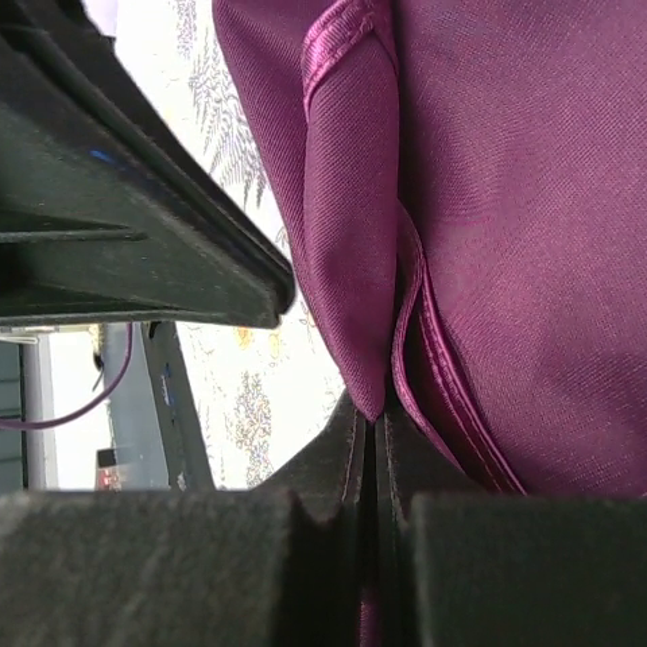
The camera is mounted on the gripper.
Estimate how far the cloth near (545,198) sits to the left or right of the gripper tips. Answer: right 3.4 cm
